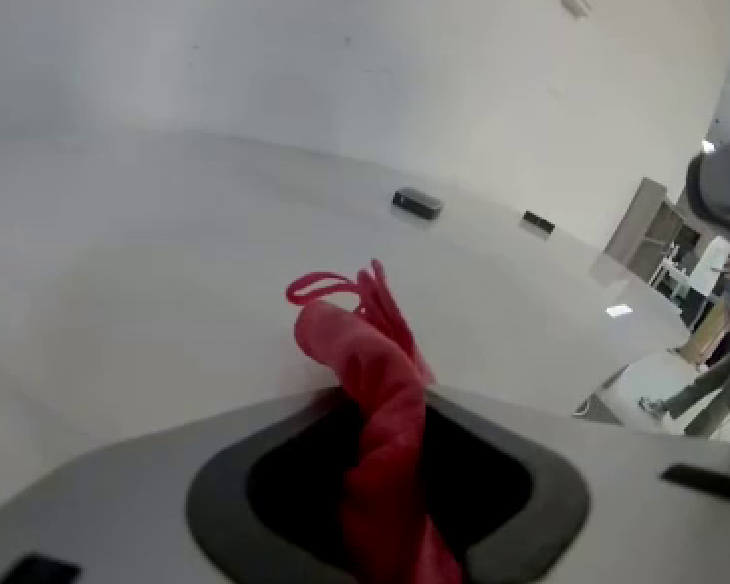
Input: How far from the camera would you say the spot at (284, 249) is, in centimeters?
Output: 24.0 cm
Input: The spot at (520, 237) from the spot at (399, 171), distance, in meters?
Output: 0.259 m
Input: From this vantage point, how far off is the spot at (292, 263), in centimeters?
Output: 22.8 cm
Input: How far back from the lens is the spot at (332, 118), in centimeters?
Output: 46.5 cm
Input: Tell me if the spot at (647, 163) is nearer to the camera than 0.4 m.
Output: no
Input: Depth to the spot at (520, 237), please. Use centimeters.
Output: 44.5 cm
